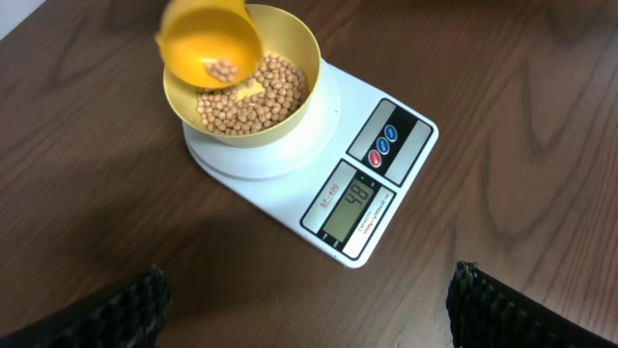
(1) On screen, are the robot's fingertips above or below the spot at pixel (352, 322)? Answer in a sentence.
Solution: The robot's fingertips appear above the spot at pixel (352, 322) in the picture.
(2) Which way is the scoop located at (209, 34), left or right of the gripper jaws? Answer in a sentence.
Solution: Relative to the gripper, the scoop located at (209, 34) is on the left.
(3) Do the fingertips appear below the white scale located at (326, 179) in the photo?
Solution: Yes.
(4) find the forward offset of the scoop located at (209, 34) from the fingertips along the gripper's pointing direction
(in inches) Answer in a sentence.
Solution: For the fingertips to be even with the scoop located at (209, 34), the arm must advance 6.9 inches.
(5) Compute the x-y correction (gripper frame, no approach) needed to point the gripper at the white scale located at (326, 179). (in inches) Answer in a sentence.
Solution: The alignment correction needed for the white scale located at (326, 179) in the tool frame is 0.5 inches to the right and 1.9 inches down.
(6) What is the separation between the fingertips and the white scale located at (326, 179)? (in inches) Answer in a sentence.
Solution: The white scale located at (326, 179) lies roughly 6.8 inches from the fingertips.
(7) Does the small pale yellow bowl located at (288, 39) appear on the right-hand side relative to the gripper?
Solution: no
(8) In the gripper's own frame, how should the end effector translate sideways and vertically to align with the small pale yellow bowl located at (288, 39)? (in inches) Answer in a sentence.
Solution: The sideways and vertical offset from the gripper's axis to the small pale yellow bowl located at (288, 39) is 0.8 inches to the left and 2.3 inches up.
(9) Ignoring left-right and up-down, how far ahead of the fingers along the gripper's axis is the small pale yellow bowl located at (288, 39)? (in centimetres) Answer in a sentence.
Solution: Along where the gripper points, the separation between its tips and the small pale yellow bowl located at (288, 39) is 21.5 centimetres.
